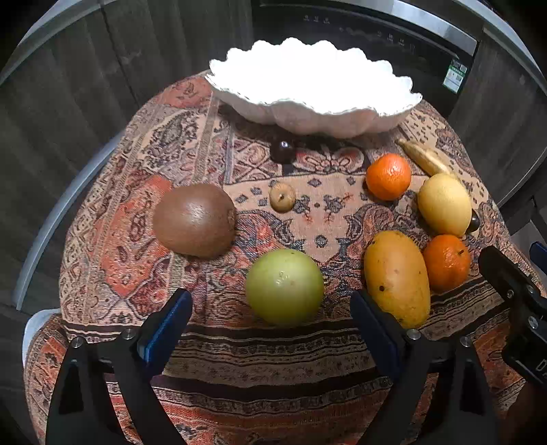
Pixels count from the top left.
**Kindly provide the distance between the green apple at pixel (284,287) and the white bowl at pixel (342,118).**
Approx. 0.148 m.

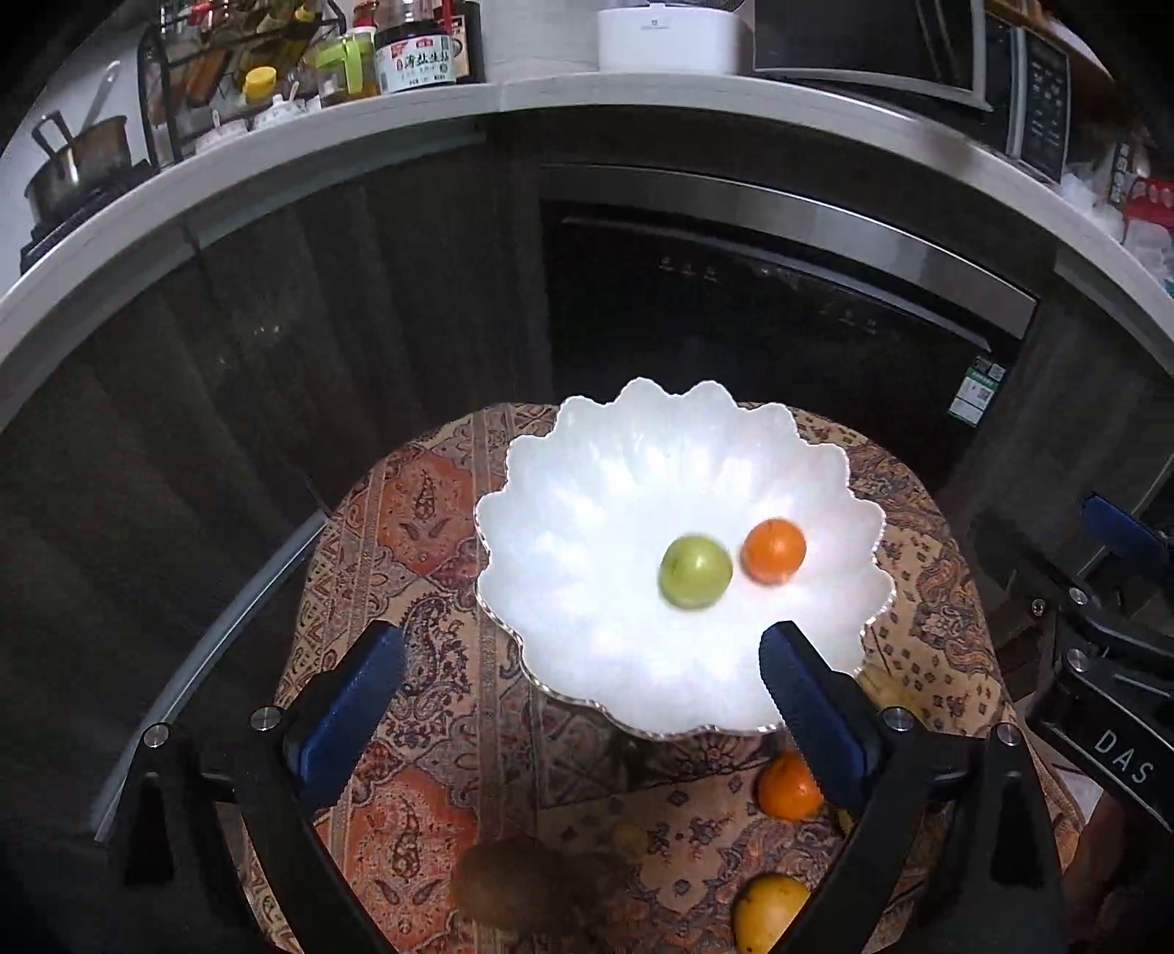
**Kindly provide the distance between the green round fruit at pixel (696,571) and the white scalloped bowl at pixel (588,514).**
Approx. 0.103 m.

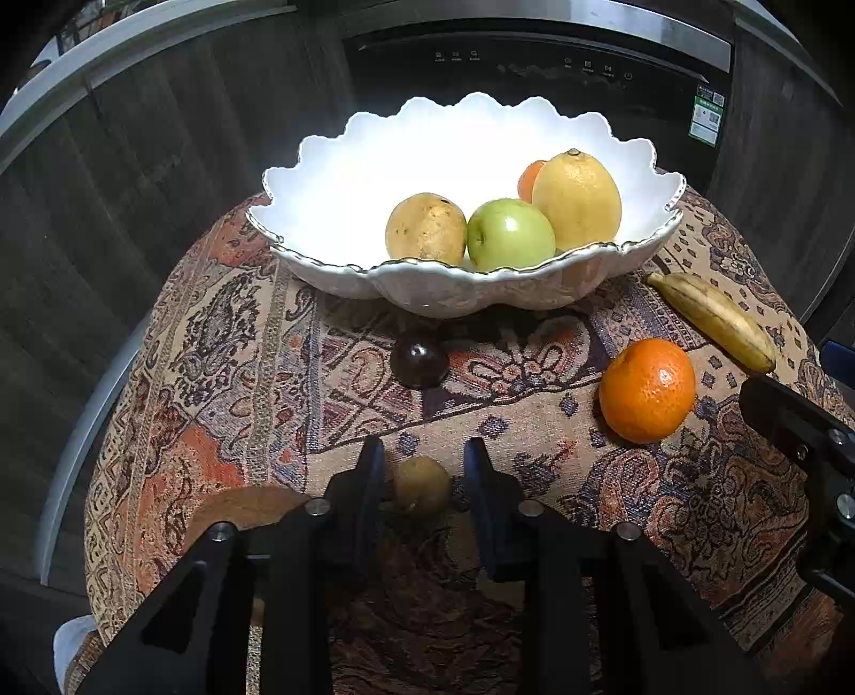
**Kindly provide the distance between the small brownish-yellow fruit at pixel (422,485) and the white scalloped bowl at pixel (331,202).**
Approx. 0.213 m.

